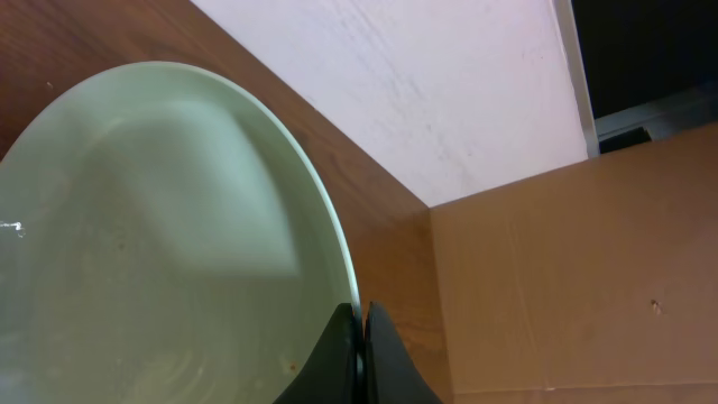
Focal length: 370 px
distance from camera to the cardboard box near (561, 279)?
Around 0.672 meters
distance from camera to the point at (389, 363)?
Around 0.064 meters
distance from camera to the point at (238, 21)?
Around 0.458 meters
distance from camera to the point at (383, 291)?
Around 0.603 meters
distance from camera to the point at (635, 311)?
Around 0.589 meters
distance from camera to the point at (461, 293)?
Around 0.771 meters
